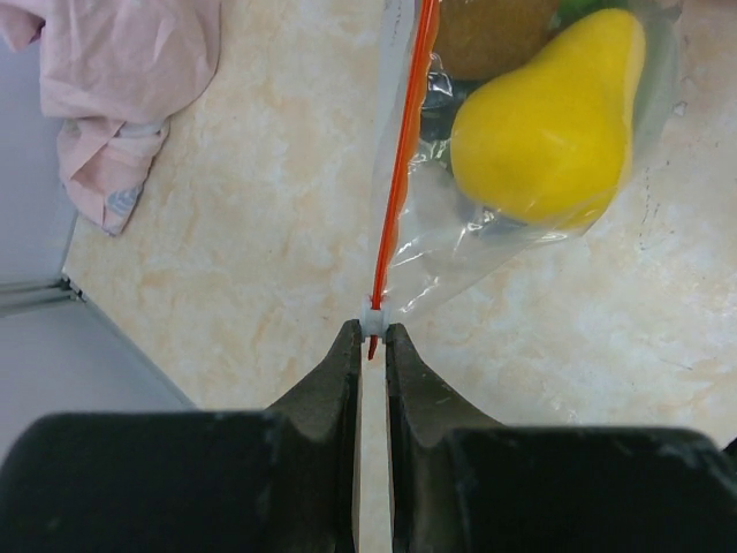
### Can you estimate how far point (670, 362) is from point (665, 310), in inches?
1.5 in

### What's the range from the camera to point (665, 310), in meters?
Its depth is about 0.322 m.

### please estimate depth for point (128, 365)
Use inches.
Approximately 25.0 in.

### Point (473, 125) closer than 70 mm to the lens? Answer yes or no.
No.

